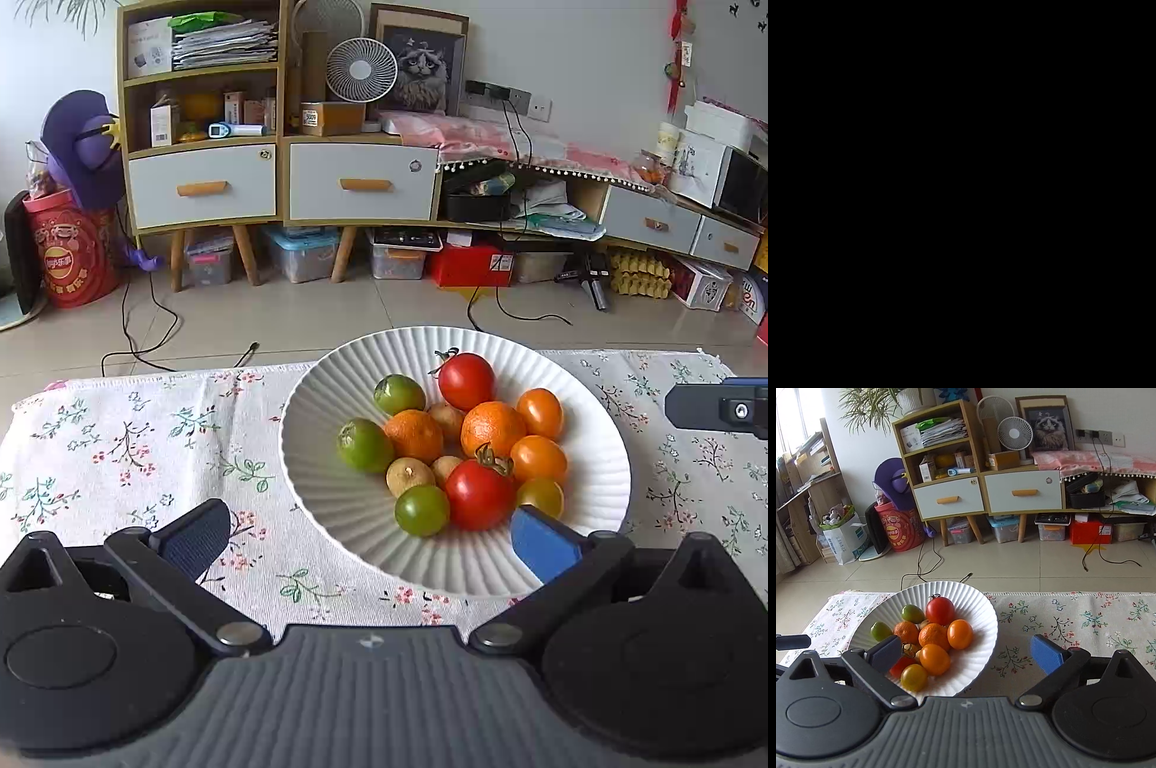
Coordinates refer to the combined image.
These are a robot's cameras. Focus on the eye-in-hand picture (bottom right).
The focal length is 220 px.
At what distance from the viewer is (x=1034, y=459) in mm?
873

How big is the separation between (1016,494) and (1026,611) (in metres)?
0.786

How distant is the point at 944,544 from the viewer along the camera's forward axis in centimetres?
124.8

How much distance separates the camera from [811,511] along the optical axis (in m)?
1.279

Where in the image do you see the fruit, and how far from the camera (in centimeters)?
(935, 659), 21.3 centimeters

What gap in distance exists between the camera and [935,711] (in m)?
0.050

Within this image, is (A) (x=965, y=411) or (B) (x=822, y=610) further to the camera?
(A) (x=965, y=411)

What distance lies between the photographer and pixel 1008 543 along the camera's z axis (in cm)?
113.6

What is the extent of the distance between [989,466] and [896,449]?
0.633 meters

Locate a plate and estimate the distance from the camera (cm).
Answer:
(977,610), 27.2 cm

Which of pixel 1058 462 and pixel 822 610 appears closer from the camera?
pixel 822 610

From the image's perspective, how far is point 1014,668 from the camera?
9.15 inches

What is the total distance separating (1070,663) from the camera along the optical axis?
0.075 metres

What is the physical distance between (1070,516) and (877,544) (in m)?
1.132

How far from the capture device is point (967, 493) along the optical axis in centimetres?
100.1

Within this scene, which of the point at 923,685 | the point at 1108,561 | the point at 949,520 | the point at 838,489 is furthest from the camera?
the point at 838,489

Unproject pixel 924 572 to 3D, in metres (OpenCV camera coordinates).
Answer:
(-0.210, -0.029, 1.089)

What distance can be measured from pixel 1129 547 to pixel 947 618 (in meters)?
1.064

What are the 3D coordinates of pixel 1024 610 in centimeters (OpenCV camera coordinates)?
(8.2, 4.5, 29.6)
